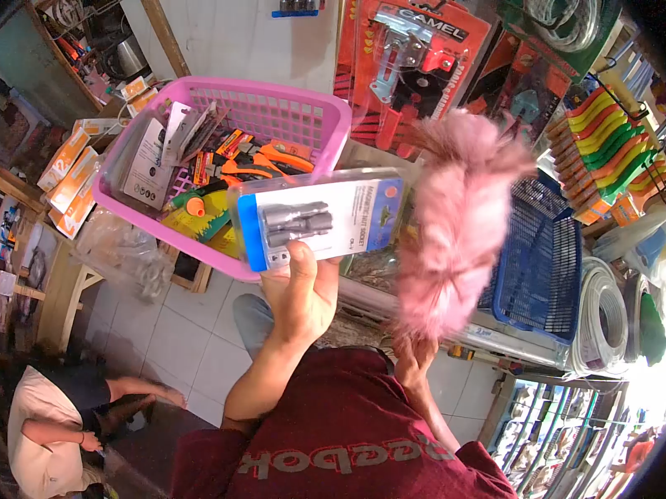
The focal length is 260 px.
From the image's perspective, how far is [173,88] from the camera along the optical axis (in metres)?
0.36

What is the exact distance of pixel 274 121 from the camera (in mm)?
434

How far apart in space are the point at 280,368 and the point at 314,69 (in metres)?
0.58

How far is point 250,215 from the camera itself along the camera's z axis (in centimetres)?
16.2

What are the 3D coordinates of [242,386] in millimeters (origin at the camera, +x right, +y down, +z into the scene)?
(-115, 180, 282)

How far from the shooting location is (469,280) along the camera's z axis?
0.21 metres

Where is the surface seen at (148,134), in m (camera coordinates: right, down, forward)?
(-0.317, -0.203, 0.324)

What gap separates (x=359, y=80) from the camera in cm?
23.9

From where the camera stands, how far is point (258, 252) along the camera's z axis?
7.09 inches

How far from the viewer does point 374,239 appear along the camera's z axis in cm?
21.7

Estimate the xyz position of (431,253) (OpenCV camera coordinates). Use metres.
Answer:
(0.076, 0.003, 0.186)

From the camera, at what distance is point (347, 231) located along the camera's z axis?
0.663 ft

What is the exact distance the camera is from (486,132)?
0.463 feet
